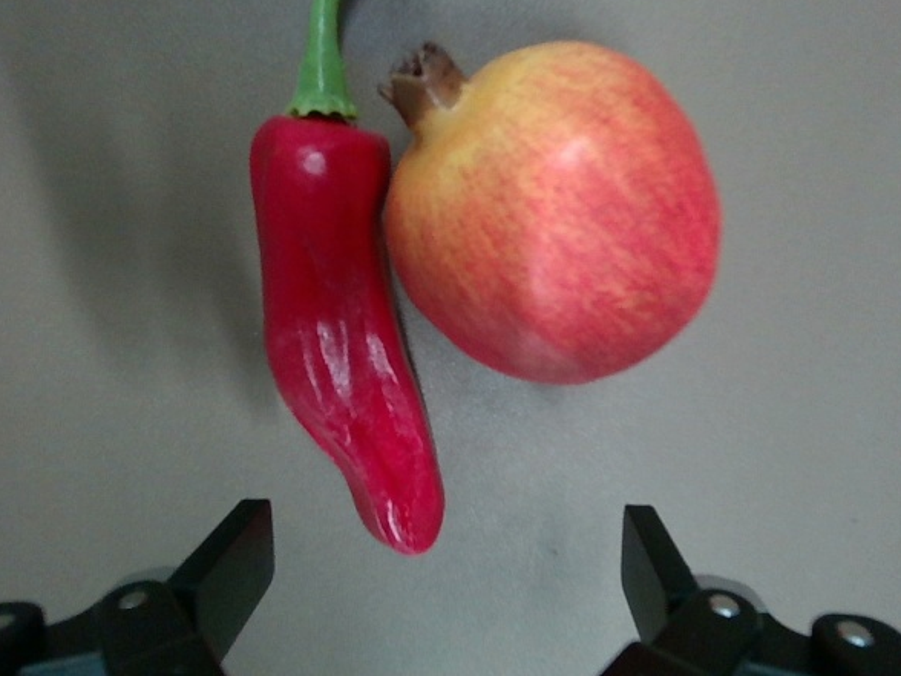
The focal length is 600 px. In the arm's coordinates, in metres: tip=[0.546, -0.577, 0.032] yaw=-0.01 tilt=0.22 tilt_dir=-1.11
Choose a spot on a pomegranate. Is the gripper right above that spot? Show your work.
Pomegranate: pixel (558, 210)
Spot straight below the gripper: (446, 503)
Error right in the picture: about 0.023 m
Error up in the picture: about 0.092 m
Picture right, in the arm's axes = (cos(yaw), sin(yaw)) = (cos(-0.01), sin(-0.01)) = (1.000, -0.010)
Picture up, in the arm's axes = (-sin(yaw), cos(yaw)) = (0.010, 1.000)
Move = error right * picture right + error up * picture up = 0.023 * (1.000, -0.010) + 0.092 * (0.010, 1.000) = (0.024, 0.092) m
New position = tip + move = (0.546, -0.577) + (0.024, 0.092) = (0.570, -0.485) m
Distance to move = sqrt(0.024^2 + 0.092^2) = 0.095 m
Lined up (within 0.02 m)? 0.095 >= 0.02, so no
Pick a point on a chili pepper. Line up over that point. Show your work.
Chili pepper: pixel (348, 348)
Spot straight below the gripper: (446, 503)
Error right in the picture: about -0.022 m
Error up in the picture: about 0.057 m
Picture right, in the arm's axes = (cos(yaw), sin(yaw)) = (cos(-0.01), sin(-0.01)) = (1.000, -0.010)
Picture up, in the arm's axes = (-sin(yaw), cos(yaw)) = (0.010, 1.000)
Move = error right * picture right + error up * picture up = -0.022 * (1.000, -0.010) + 0.057 * (0.010, 1.000) = (-0.021, 0.057) m
New position = tip + move = (0.546, -0.577) + (-0.021, 0.057) = (0.525, -0.520) m
Distance to move = sqrt((-0.021)^2 + 0.057^2) = 0.061 m
Lined up before moving (within 0.02 m)? 0.061 >= 0.02, so no
